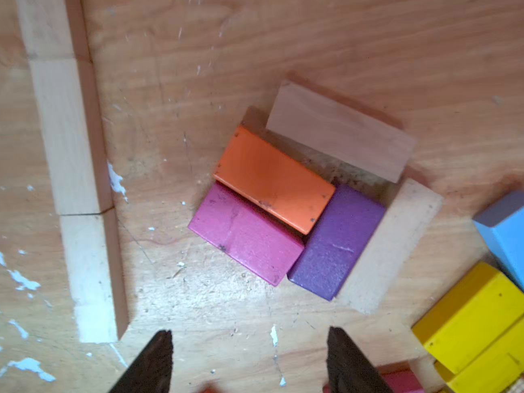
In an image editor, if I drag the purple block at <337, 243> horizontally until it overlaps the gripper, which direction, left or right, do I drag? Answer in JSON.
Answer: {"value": "left"}
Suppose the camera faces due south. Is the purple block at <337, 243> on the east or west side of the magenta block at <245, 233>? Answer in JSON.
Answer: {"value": "west"}
